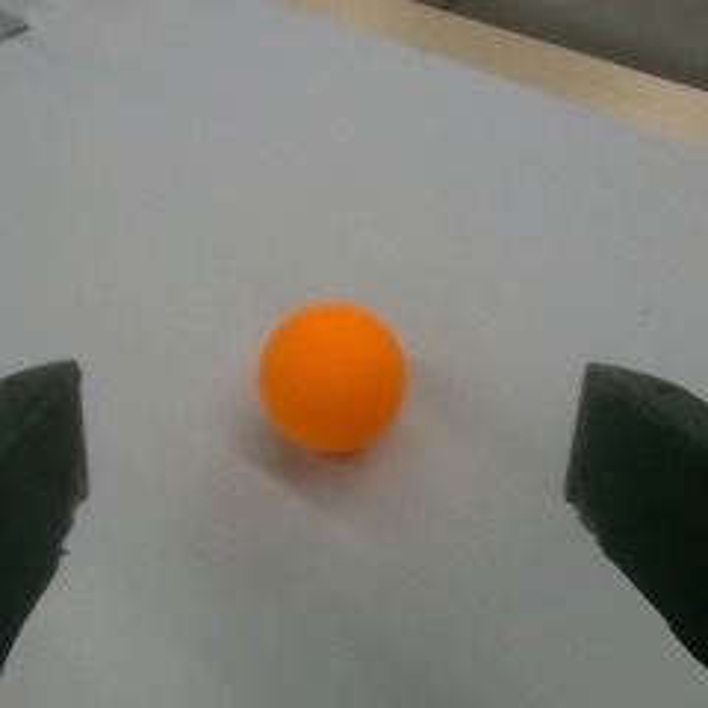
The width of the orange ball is 0.038 m.
